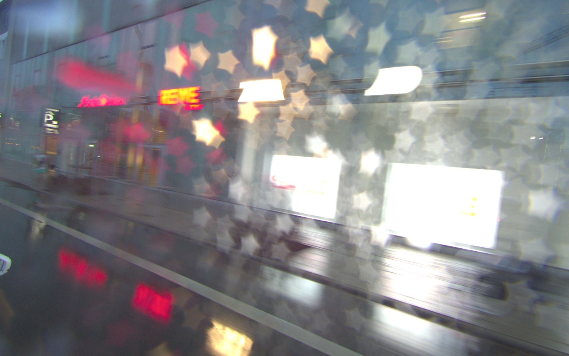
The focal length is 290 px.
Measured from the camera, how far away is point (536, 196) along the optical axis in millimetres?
7135

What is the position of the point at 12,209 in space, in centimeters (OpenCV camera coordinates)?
(-693, 56, 741)

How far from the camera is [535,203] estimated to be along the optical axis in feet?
23.5

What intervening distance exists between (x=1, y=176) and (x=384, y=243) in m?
18.0

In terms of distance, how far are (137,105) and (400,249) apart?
1584 centimetres

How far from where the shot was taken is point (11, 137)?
1113 inches

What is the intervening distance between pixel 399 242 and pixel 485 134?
3611mm

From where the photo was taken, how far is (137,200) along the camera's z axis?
11661 millimetres

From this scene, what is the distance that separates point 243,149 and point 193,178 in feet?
10.2

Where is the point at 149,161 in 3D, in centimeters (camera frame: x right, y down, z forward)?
(-737, -127, 1582)

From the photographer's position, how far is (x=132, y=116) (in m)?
17.0

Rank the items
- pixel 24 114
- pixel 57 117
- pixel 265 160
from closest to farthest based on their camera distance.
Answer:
1. pixel 265 160
2. pixel 57 117
3. pixel 24 114

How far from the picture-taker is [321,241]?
7.85 m

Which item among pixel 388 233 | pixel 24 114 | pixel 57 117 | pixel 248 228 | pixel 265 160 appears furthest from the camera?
pixel 24 114

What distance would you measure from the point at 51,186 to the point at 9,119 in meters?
25.1

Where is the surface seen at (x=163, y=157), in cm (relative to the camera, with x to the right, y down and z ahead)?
(-638, -140, 1520)

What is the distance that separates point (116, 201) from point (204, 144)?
479 centimetres

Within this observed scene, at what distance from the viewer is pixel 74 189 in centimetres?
1217

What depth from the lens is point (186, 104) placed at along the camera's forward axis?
559 inches

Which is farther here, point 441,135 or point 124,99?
point 124,99

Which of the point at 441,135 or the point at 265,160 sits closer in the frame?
the point at 441,135

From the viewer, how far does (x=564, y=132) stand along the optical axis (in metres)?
6.94

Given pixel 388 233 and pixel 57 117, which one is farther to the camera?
pixel 57 117
